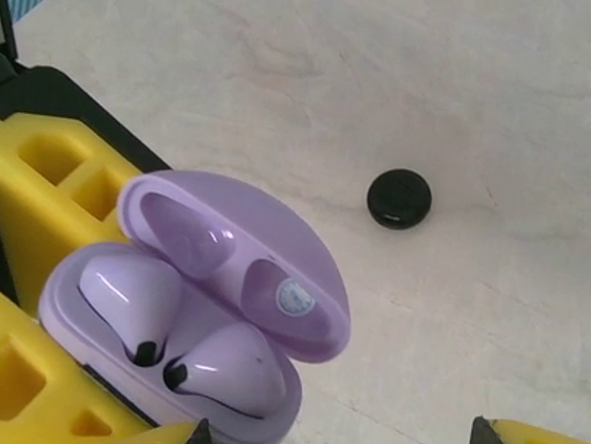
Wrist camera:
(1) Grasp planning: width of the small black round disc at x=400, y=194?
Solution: 5 centimeters
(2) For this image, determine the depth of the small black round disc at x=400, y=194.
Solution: 44 centimeters
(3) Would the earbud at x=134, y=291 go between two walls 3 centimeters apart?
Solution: yes
